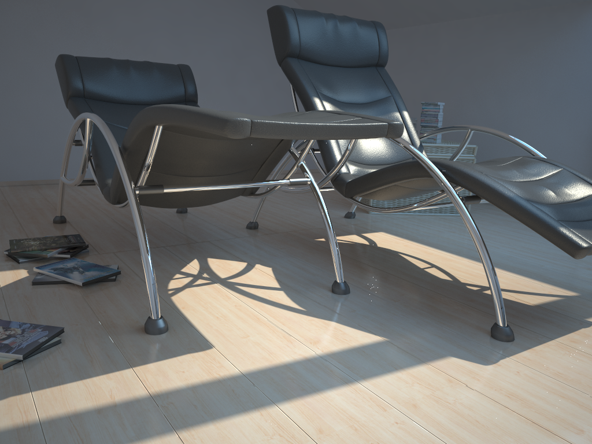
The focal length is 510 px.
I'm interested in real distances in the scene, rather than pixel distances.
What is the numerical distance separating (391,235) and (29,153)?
3099mm

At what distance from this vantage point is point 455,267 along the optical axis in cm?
246

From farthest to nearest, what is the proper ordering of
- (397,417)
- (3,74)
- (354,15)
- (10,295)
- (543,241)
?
(354,15) → (3,74) → (543,241) → (10,295) → (397,417)

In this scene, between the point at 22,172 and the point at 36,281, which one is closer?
the point at 36,281

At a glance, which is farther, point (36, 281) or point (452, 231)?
point (452, 231)

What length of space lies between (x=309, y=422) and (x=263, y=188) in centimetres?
354

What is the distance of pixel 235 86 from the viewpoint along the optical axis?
5.16m

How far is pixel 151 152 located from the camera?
5.65 feet

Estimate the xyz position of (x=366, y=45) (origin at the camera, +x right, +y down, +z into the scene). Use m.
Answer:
(0.41, -1.02, 2.96)

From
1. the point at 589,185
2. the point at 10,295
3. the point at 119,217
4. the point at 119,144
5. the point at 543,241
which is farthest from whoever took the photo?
the point at 119,217

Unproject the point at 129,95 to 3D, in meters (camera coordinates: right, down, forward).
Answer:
(-0.92, -0.70, 2.83)

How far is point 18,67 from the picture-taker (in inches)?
161

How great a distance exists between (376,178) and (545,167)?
696 millimetres

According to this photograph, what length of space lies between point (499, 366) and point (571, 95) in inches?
112

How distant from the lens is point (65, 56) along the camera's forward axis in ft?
8.85

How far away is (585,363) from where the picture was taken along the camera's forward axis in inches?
61.1

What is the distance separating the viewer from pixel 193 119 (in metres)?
1.40

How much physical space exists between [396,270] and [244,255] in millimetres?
740

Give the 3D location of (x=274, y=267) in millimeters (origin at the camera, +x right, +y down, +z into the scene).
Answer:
(-97, 209, 2362)

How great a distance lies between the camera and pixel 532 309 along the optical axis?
6.48 ft

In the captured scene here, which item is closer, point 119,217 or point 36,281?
point 36,281

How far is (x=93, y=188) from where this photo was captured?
4.26 meters

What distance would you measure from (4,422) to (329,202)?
310 cm
